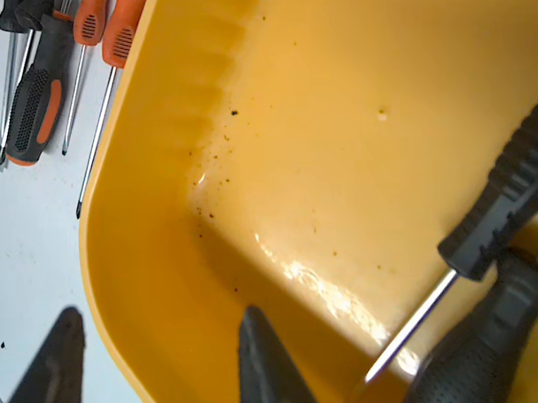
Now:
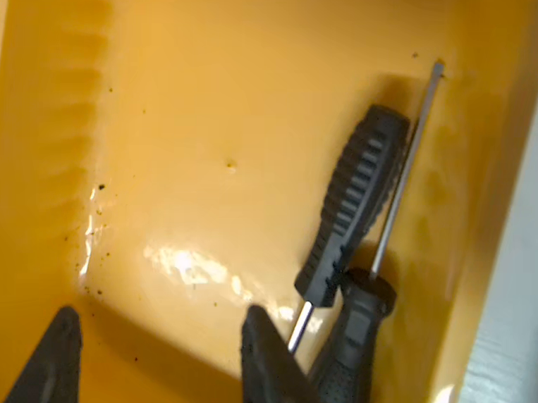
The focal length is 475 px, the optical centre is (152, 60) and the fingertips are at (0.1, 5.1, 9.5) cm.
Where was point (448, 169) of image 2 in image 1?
out of view
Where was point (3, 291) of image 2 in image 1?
[122, 192]
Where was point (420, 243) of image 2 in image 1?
out of view
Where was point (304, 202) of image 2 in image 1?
[466, 164]
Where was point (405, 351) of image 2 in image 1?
out of view
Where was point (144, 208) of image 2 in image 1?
[275, 141]
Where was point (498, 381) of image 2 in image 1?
out of view
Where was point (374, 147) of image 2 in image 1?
out of view
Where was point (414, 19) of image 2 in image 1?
out of view
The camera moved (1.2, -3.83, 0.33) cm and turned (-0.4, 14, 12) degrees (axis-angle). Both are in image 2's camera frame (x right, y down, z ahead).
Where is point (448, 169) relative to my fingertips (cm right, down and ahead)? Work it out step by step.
Match in image 1: out of view, so can't triangulate
Depth ≈ 15.5 cm
Right of the camera ≈ 9.7 cm
Down from the camera ≈ 3.3 cm
Offset = (right, down, depth) - fingertips = (9.7, 3.3, 15.5) - (0.1, 5.1, 9.5) = (9.6, -1.8, 6.0) cm
Between the fingers? no
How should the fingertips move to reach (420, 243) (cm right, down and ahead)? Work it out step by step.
Match in image 1: out of view, so can't triangulate
Depth ≈ 16.6 cm
Right of the camera ≈ 9.4 cm
Down from the camera ≈ 6.0 cm
Offset = (right, down, depth) - fingertips = (9.4, 6.0, 16.6) - (0.1, 5.1, 9.5) = (9.3, 0.9, 7.1) cm
Between the fingers? no
